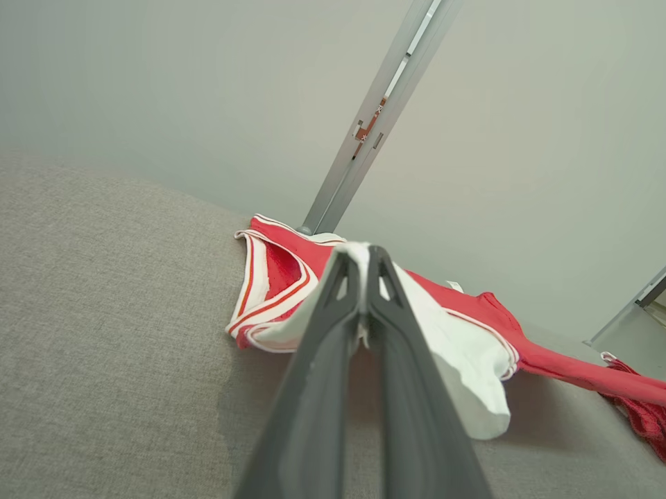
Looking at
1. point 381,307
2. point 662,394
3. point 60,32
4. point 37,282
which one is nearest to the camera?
point 381,307

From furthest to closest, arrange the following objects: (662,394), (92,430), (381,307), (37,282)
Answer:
(662,394) → (37,282) → (92,430) → (381,307)

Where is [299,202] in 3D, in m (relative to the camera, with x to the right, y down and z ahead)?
(-0.072, -0.103, 0.741)

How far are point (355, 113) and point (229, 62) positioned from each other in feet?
0.800

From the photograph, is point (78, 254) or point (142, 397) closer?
point (142, 397)

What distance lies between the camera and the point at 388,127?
2.200 ft

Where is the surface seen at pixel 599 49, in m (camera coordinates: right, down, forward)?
(0.538, -0.405, 0.619)

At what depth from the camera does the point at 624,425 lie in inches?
16.30

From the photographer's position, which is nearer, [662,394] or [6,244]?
[6,244]

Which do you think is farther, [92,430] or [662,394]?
[662,394]

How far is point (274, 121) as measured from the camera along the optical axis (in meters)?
0.651

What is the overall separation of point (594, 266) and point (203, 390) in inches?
42.13

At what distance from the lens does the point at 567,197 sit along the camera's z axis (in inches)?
30.86

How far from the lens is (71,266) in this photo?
248 millimetres

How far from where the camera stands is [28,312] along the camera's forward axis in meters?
0.208

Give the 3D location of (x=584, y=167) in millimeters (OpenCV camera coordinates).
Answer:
(593, -194, 747)

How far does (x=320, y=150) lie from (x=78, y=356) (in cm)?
56.7

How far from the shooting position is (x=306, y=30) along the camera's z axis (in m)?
0.577

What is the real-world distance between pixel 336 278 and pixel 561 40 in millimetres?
802

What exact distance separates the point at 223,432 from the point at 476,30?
72.8cm

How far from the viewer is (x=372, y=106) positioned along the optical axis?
2.131 ft

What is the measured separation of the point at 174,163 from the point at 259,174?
6.54 inches

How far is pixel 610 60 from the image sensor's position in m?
0.630
